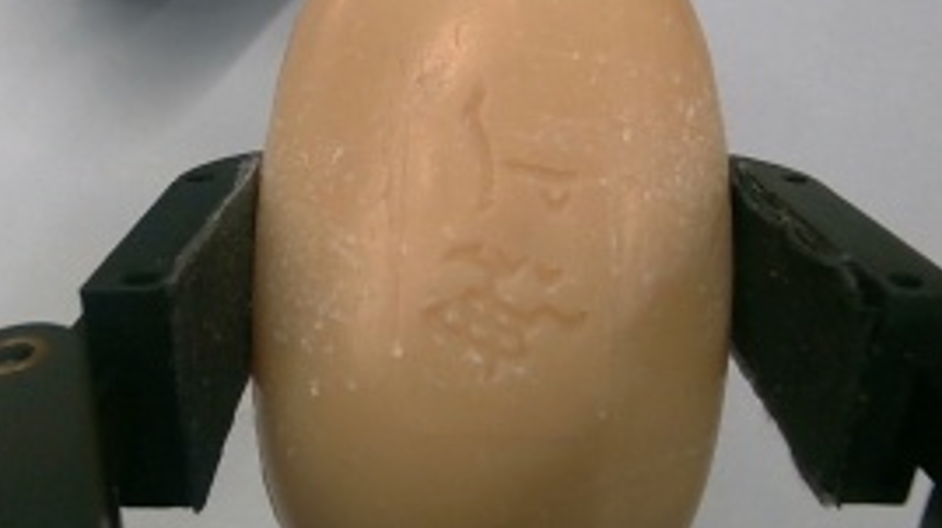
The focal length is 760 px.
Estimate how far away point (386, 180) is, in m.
0.079
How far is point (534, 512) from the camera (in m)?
0.076
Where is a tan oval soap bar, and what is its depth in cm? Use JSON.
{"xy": [495, 215], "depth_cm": 7.7}
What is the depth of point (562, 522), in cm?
7.7
